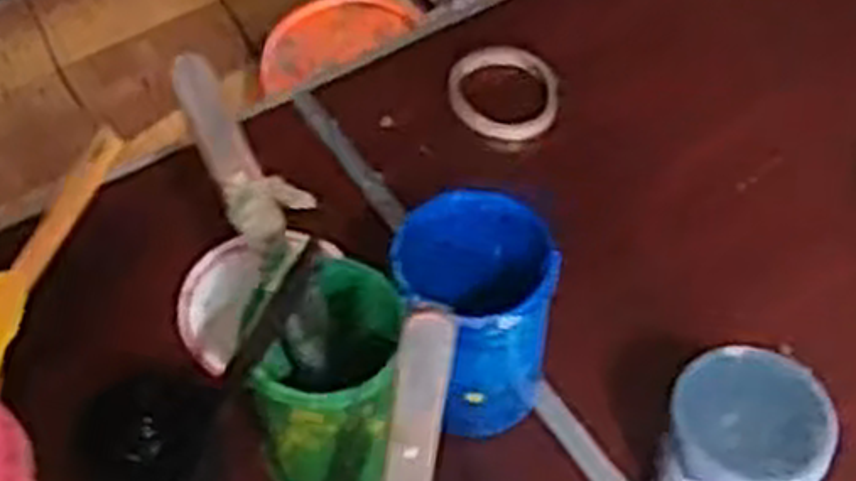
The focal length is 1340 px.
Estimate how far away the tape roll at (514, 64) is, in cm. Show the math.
Edges: (447, 95), (559, 95)
Real size ≈ 9.0 cm
Apparent size = 559 - 447 = 112 px
Depth = focal length × real size / apparent size = 1340 × 9.0 / 112 = 107.7 cm
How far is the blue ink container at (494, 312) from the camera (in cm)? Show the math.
Edges: (475, 189), (475, 439)
Real size ≈ 16.1 cm
Apparent size = 439 - 189 = 250 px
Depth = focal length × real size / apparent size = 1340 × 16.1 / 250 = 86.3 cm
